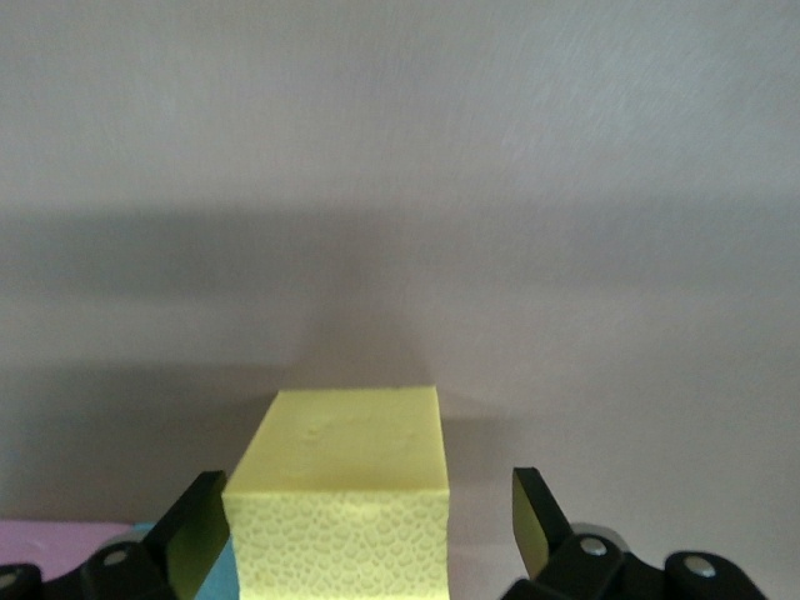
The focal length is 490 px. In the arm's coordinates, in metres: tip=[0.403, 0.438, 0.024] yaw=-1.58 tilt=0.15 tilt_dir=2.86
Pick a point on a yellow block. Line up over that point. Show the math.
Yellow block: pixel (344, 489)
Where the gripper would land: (371, 478)
Error right in the image ≈ -0.002 m
Error up in the image ≈ 0.023 m (as if seen from straight overhead; perspective puts the point's pixel below the landing spot)
Image right, in the arm's axes = (cos(yaw), sin(yaw)) = (cos(-1.58), sin(-1.58)) = (-0.009, -1.000)
Image up, in the arm's axes = (-sin(yaw), cos(yaw)) = (1.000, -0.009)
Move = error right * image right + error up * image up = -0.002 * (-0.009, -1.000) + 0.023 * (1.000, -0.009) = (0.023, 0.002) m
New position = tip + move = (0.403, 0.438) + (0.023, 0.002) = (0.426, 0.440) m
Length of the move = sqrt(0.023^2 + 0.002^2) = 0.023 m
Lined up to begin with (within 0.02 m)? 0.023 >= 0.02, so no
